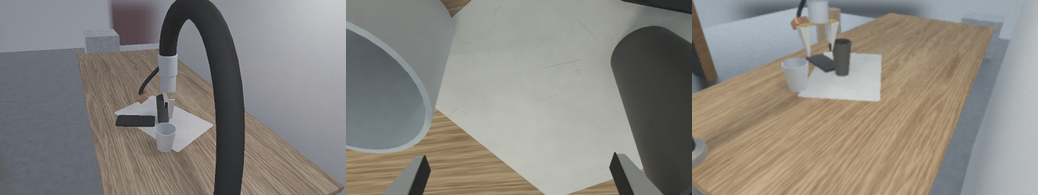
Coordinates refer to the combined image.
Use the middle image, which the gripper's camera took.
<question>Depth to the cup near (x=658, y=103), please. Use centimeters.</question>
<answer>10.8 cm</answer>
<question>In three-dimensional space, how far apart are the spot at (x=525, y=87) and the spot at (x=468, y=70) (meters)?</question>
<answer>0.050 m</answer>
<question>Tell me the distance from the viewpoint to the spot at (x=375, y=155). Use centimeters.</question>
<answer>26.8 cm</answer>
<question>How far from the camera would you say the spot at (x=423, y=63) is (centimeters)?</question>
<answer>10.2 cm</answer>
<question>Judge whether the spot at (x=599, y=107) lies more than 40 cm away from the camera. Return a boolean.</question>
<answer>false</answer>
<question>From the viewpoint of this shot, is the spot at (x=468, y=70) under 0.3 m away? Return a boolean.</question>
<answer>true</answer>
